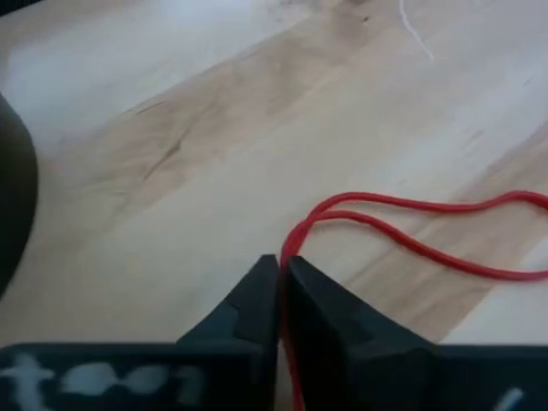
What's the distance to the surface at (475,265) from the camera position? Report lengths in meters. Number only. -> 0.116
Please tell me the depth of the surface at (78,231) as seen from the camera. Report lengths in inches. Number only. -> 4.5
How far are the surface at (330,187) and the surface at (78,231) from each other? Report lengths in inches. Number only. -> 3.3
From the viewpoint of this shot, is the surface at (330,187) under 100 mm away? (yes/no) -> No.
